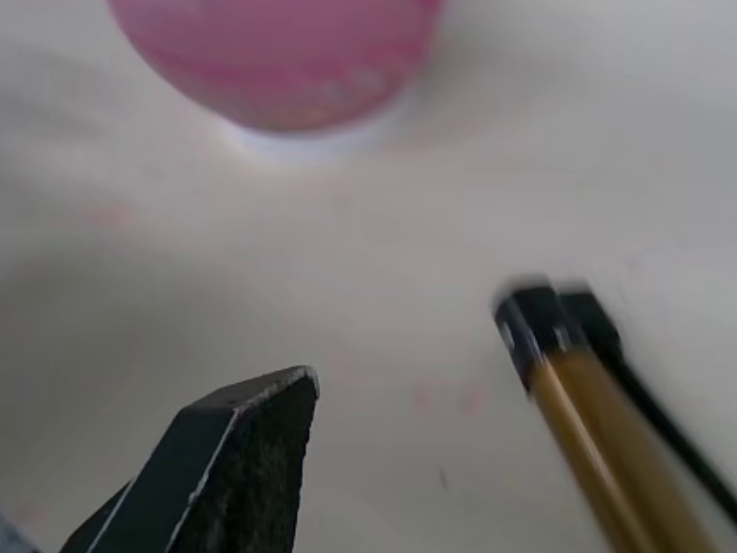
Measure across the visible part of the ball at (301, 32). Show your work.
Actual size ~ 14.4 cm
Edge pixels: (124, 32), (433, 32)
Apparent size = 433 - 124 = 309 px
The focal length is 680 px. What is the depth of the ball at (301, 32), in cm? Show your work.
Distance = focal length * actual size / apparent size = 680 * 14.4 / 309 = 31.7 cm
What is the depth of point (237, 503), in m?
0.070
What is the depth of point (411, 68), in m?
0.344
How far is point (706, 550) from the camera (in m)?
0.213
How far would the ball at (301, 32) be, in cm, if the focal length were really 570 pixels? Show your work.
Distance = focal length * actual size / apparent size = 570 * 14.4 / 309 = 26.6 cm
